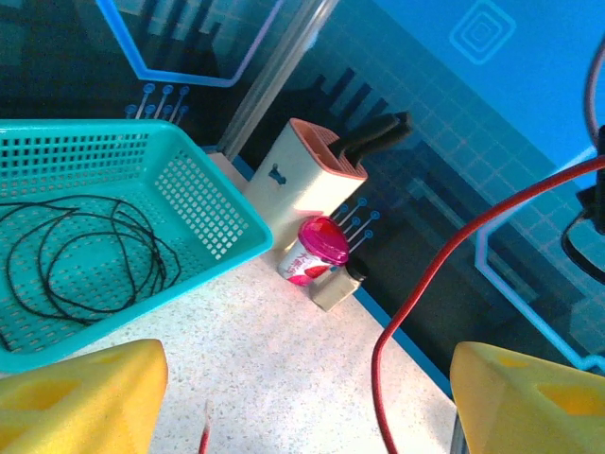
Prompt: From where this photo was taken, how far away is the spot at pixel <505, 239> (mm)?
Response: Approximately 639 mm.

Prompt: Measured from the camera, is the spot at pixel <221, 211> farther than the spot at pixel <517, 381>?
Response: Yes.

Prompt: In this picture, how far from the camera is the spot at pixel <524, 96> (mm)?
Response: Approximately 570 mm.

